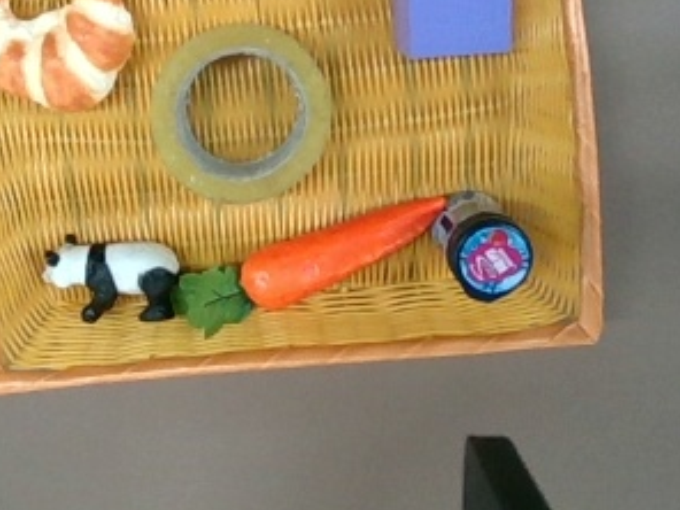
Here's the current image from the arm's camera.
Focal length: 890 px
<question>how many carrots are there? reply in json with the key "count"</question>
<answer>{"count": 1}</answer>
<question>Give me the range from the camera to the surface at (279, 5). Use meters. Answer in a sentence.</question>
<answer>Looking through the camera, the surface at (279, 5) is about 0.570 meters away.</answer>
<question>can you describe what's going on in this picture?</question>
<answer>a yellow woven basket sits on a plain grey surface, seen from above. inside are a toy panda, a carrot with a green leaf, a roll of tape, a small dark-lidded container, a purple-blue block and something that looks like a croissant. a dark shape, probably part of the gripper, pokes in at the bottom edge.</answer>
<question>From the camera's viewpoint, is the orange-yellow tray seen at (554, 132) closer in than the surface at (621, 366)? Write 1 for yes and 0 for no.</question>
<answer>1</answer>
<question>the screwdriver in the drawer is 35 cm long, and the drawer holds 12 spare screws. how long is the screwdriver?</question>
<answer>the screwdriver is 35 cm long.</answer>
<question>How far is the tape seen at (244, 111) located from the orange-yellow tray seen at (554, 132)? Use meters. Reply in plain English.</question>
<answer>Straight-line distance, the tape seen at (244, 111) to the orange-yellow tray seen at (554, 132): 0.199 meters.</answer>
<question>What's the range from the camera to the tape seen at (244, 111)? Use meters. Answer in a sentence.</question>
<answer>Judging by eye, the tape seen at (244, 111) is 0.587 meters from the camera.</answer>
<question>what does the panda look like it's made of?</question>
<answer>it looks like it's made of plastic.</answer>
